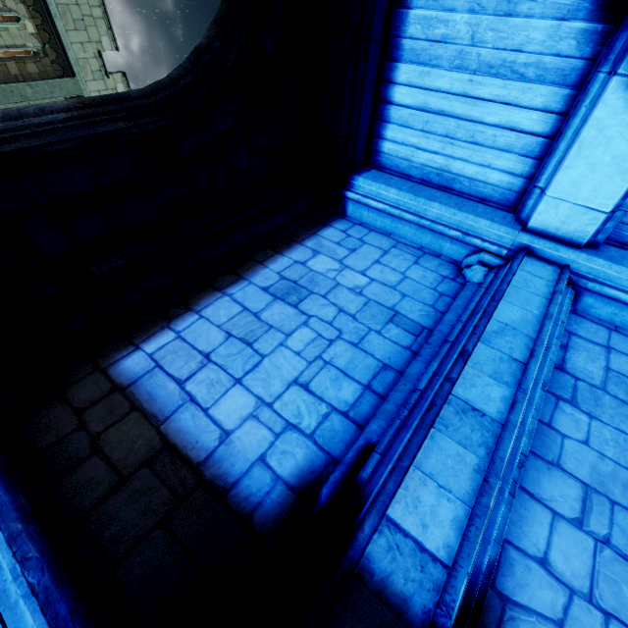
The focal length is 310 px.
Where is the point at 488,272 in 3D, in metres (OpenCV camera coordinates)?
(2.08, -0.50, 3.76)

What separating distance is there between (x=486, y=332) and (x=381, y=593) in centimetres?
211

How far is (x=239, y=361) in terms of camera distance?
2.89 m

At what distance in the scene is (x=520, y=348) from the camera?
8.76ft

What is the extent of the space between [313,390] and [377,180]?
3365 mm

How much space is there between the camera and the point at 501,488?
201 centimetres

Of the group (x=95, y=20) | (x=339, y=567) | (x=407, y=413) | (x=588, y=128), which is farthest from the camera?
(x=95, y=20)

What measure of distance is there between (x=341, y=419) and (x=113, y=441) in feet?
5.70

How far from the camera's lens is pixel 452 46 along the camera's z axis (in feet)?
12.0

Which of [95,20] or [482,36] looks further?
[95,20]

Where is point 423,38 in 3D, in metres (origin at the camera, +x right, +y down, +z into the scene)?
(1.31, -3.31, 3.77)

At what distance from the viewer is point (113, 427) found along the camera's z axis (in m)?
2.42

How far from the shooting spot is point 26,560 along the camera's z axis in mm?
1573

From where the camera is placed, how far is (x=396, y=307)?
3500 mm

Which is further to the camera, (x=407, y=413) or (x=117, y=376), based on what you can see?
(x=117, y=376)

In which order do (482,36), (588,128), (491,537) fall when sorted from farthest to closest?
(482,36)
(588,128)
(491,537)

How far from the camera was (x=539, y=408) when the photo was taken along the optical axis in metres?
2.47

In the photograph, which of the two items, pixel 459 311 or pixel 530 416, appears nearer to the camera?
pixel 530 416

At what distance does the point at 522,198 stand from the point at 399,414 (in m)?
3.44

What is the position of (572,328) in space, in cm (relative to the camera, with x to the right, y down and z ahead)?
(281, 15, 341)

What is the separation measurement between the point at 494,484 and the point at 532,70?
4.10 metres

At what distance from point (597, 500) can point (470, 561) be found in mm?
1326

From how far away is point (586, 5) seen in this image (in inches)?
114
